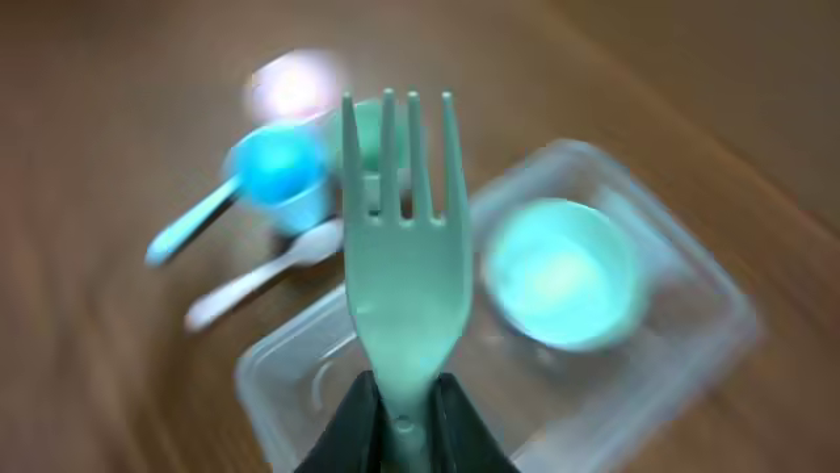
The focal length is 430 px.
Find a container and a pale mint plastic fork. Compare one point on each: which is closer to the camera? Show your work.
Container: pixel (572, 406), depth ≈ 35.7 cm
Pale mint plastic fork: pixel (415, 334), depth ≈ 8.5 cm
Compare the depths: 8.5 < 35.7
Closer to the camera: pale mint plastic fork
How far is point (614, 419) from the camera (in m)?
0.354
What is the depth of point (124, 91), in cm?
46.6
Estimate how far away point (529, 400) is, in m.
0.358
